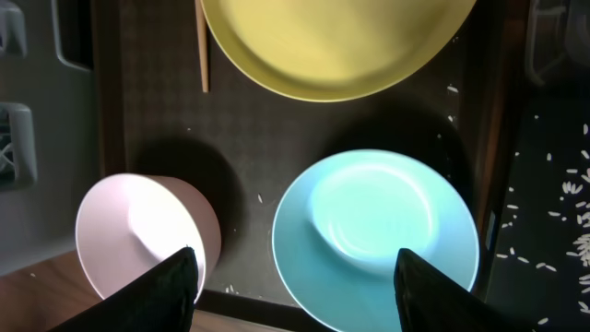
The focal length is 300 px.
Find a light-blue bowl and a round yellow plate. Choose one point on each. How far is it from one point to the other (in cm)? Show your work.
Light-blue bowl: at (370, 204), depth ~ 21.7 cm
Round yellow plate: at (323, 50), depth ~ 21.1 cm
Offset in the image plane ~ 11.5 cm
Depth offset = 21.7 - 21.1 = 0.6 cm
Straight-line distance = sqrt(offset in the image plane**2 + depth offset**2) = sqrt(11.5**2 + 0.6**2) = 11.5 cm
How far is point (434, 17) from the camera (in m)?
0.188
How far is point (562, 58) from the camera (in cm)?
17.6
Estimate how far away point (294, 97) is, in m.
0.207
